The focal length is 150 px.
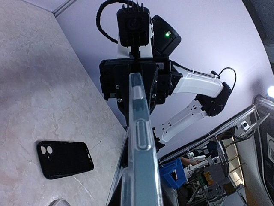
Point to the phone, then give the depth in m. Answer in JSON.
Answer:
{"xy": [141, 141], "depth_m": 0.060}

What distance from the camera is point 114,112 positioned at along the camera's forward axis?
0.736 metres

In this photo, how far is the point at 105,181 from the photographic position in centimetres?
36.6

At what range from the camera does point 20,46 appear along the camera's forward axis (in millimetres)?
298

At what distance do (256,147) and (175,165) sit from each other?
4624mm

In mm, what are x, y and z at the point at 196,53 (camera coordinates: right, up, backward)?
(288, 244, -672)

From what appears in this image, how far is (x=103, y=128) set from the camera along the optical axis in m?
0.530

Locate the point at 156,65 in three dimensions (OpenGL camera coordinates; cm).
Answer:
(2.5, 4.8, -18.6)

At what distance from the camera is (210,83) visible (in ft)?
1.213

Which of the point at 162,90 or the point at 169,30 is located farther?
the point at 169,30

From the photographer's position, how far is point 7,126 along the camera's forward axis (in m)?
0.191

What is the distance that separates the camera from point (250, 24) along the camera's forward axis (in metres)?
0.597

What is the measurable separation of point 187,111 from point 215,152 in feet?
1.695

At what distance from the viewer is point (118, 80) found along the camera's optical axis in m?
0.177

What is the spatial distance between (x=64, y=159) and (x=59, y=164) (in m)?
0.023

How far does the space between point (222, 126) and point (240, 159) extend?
528.8 cm

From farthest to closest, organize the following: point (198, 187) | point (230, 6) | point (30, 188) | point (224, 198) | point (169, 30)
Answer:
point (198, 187)
point (224, 198)
point (230, 6)
point (169, 30)
point (30, 188)

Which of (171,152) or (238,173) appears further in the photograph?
(238,173)
